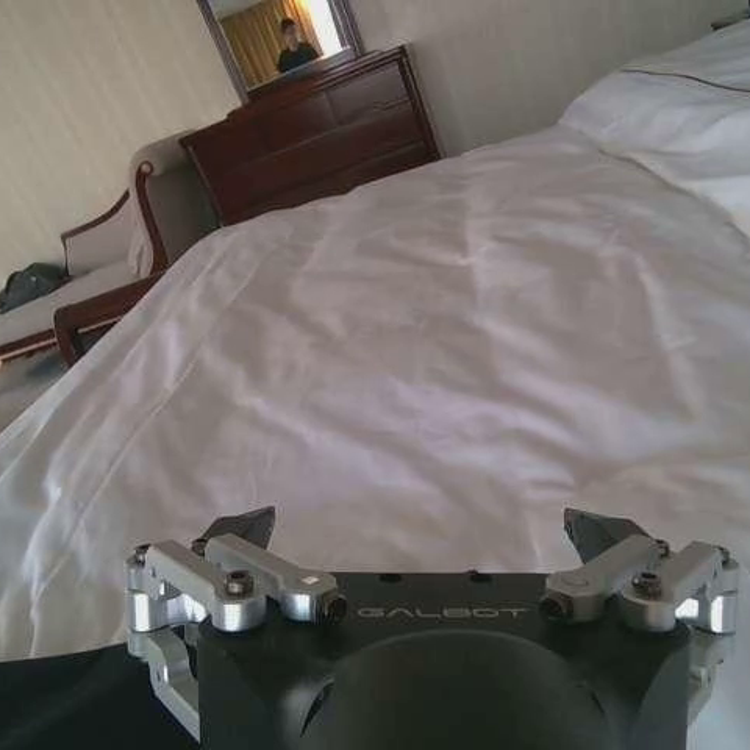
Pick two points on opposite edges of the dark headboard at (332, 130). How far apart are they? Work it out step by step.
True size ≈ 113.0 cm
Edges: (202, 177), (420, 100)
Apparent size = sqrt((420 - 202)^2 + (177 - 100)^2) = 231 px
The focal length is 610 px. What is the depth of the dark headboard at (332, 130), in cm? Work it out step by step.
Distance = focal length * true size / apparent size = 610 * 113.0 / 231 = 298.4 cm
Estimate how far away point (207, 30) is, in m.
3.082
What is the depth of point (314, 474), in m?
0.512
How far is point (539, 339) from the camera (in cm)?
55.5
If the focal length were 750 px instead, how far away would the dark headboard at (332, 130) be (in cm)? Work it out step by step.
Distance = focal length * true size / apparent size = 750 * 113.0 / 231 = 366.9 cm
